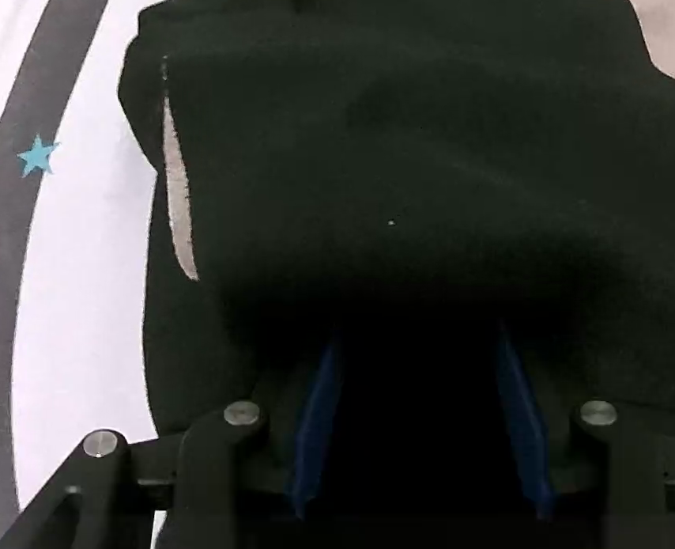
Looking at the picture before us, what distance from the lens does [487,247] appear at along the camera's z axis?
0.10 metres

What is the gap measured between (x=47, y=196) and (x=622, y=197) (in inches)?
7.85

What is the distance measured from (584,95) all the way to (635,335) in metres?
0.07

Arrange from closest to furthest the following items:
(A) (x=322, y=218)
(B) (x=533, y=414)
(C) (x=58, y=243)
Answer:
(B) (x=533, y=414) < (A) (x=322, y=218) < (C) (x=58, y=243)

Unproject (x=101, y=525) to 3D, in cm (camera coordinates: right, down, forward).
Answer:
(-3.6, 3.8, 6.0)

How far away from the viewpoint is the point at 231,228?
0.337ft

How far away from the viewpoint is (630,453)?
6.1 centimetres

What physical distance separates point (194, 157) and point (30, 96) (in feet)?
0.43

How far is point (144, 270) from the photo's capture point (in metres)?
0.16

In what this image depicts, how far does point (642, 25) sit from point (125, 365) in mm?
258

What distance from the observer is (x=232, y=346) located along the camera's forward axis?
116 mm

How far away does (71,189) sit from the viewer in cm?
16.6

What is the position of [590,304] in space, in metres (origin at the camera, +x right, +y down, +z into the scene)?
(0.057, 0.009, 0.102)

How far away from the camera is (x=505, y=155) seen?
4.52 inches

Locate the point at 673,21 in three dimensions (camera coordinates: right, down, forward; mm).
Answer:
(162, -120, 172)

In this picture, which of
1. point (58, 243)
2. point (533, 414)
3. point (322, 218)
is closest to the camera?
point (533, 414)

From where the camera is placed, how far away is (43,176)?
0.17 m

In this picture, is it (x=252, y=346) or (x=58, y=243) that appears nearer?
(x=252, y=346)

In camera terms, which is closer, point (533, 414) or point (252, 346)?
point (533, 414)

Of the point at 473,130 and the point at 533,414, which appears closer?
the point at 533,414

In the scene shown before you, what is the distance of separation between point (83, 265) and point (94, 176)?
3.4cm

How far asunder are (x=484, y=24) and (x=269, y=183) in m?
0.11

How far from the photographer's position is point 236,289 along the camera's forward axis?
0.344 ft
